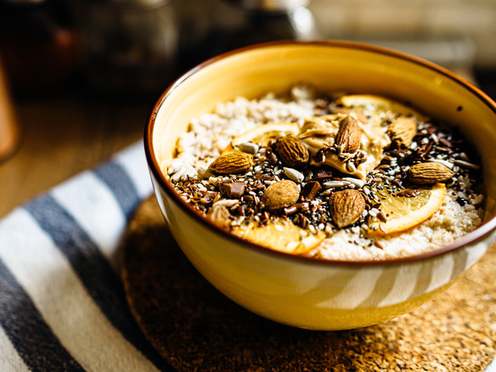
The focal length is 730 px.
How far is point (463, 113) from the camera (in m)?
0.334
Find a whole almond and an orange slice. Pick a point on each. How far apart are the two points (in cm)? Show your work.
Whole almond: at (429, 173), depth ≈ 30.8 cm
Orange slice: at (379, 105), depth ≈ 35.4 cm
Gap in the image plane ≈ 3.5 cm
Depth gap = 35.4 - 30.8 = 4.6 cm
Straight-line distance = sqrt(gap in the image plane^2 + depth gap^2) = sqrt(3.5^2 + 4.6^2) = 5.8 cm
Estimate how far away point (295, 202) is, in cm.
29.9
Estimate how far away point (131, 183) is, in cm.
40.7
